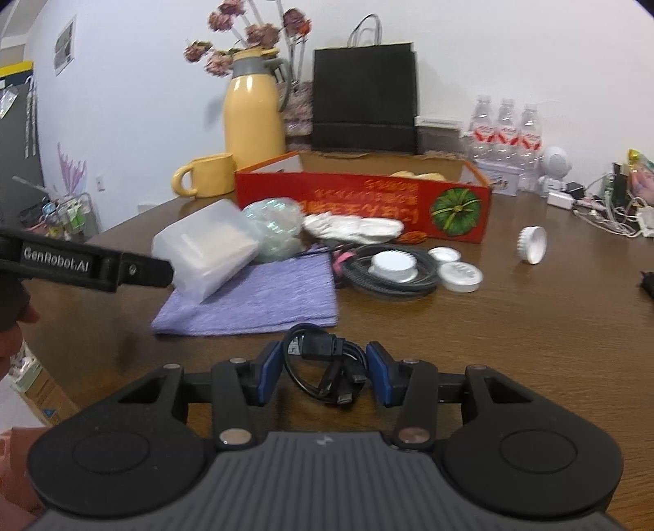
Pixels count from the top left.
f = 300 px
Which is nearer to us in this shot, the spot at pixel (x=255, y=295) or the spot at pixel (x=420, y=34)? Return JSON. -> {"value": "spot at pixel (x=255, y=295)"}
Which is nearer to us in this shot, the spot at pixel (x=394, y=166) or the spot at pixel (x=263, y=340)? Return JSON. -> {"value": "spot at pixel (x=263, y=340)"}
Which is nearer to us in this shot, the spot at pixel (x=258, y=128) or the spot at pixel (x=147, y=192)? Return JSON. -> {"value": "spot at pixel (x=258, y=128)"}
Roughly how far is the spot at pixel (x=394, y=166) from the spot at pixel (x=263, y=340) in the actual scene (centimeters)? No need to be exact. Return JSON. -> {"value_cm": 44}
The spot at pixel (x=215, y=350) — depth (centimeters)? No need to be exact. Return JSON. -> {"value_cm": 19}
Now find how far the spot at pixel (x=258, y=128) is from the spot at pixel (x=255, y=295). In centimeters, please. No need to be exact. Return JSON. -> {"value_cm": 48}
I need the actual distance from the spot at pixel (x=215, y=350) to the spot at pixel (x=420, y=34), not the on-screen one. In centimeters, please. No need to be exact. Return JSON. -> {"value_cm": 82}
